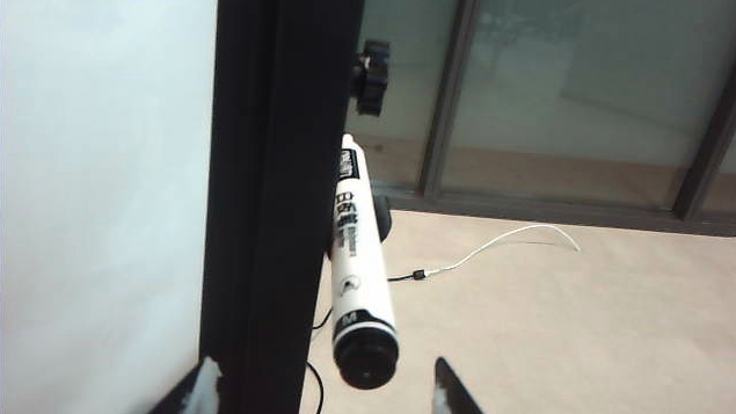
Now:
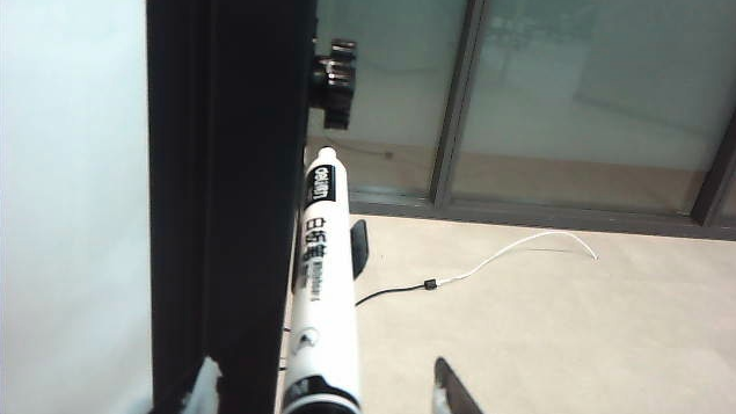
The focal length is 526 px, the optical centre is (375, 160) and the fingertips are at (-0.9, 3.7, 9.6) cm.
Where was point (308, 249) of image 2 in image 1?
[342, 217]
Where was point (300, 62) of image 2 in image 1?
[347, 58]
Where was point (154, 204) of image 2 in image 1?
[213, 182]
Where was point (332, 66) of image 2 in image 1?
[368, 62]
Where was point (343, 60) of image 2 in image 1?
[378, 58]
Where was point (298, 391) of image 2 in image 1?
[348, 320]
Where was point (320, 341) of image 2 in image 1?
[361, 285]
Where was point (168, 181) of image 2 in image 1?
[228, 160]
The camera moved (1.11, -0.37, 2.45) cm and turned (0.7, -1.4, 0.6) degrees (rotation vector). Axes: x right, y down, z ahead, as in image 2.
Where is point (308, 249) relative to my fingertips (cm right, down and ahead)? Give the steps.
Match in image 1: (342, 217)
Lens distortion: small
Corrected for the turn = (342, 217) rotated by (-0.7, 1.4, -0.6) degrees = (355, 224)
Shift in x = 355 - 308 = 47 px
Pixels from centre = 355 - 375 = -20 px
Depth = (focal length * move right - pixels from centre * move ahead) / shift = (526 * 1.11 - (-20) * 2.45) / 47 = (583.86 - (-49)) / 47 = 632.86 / 47 = 13.5 cm
Right of the camera = (x - centre x) * depth / focal length = (308 - 375) * 13.5 / 526 = -1.7 cm
Down from the camera = (y - centre y) * depth / focal length = (249 - 160) * 13.5 / 526 = 2.3 cm
Offset = (right, down, depth) - fingertips = (-1.7, 2.3, 13.5) - (-0.9, 3.7, 9.6) = (-0.8, -1.4, 3.9) cm
Would the fingertips close on that exact spot? no
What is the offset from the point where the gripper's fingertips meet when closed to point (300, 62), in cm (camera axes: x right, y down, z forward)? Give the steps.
Match in image 1: (347, 58)
Lens distortion: small
Corrected for the turn = (347, 58) rotated by (-0.7, 1.4, -0.6) degrees = (359, 65)
Shift in x = 359 - 300 = 59 px
Pixels from centre = 359 - 375 = -16 px
Depth = (focal length * move right - pixels from centre * move ahead) / shift = (526 * 1.11 - (-16) * 2.45) / 59 = (583.86 - (-39.2)) / 59 = 623.06 / 59 = 10.6 cm
Right of the camera = (x - centre x) * depth / focal length = (300 - 375) * 10.6 / 526 = -1.5 cm
Down from the camera = (y - centre y) * depth / focal length = (62 - 160) * 10.6 / 526 = -2.0 cm
Offset = (right, down, depth) - fingertips = (-1.5, -2.0, 10.6) - (-0.9, 3.7, 9.6) = (-0.6, -5.7, 1.0) cm
Would the fingertips close on that exact spot? no
